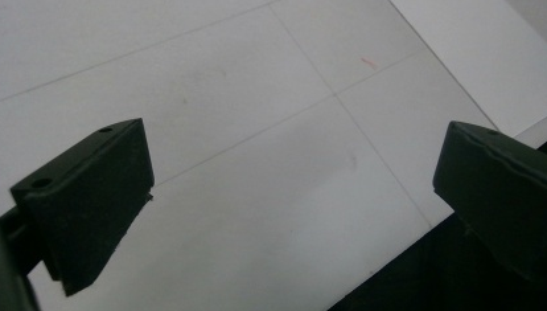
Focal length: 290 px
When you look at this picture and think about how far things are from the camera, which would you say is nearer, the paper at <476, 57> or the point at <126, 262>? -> The point at <126, 262>
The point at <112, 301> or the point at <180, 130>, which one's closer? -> The point at <112, 301>
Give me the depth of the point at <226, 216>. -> 15.9 centimeters
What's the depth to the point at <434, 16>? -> 23.9 centimeters
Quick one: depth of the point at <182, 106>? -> 17.9 centimeters
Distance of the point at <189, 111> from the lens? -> 17.9 centimeters
